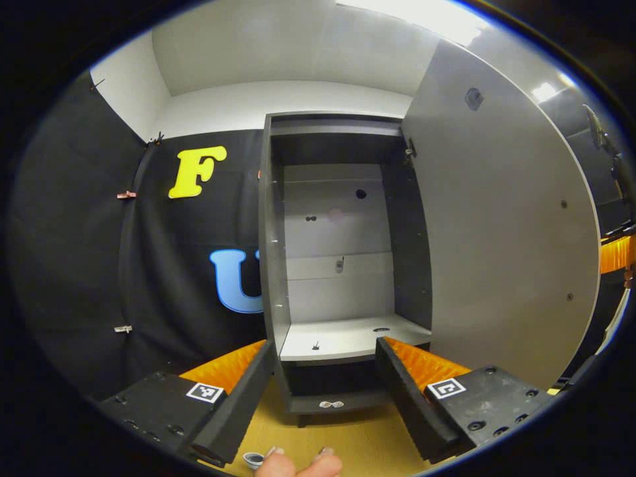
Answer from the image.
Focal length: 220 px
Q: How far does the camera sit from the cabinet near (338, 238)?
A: 70 cm
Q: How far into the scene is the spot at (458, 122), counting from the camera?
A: 26 cm
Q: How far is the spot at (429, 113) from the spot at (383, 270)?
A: 56 cm
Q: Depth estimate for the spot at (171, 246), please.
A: 80 cm
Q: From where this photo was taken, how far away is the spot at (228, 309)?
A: 79 cm
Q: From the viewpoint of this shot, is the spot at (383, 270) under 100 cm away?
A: yes
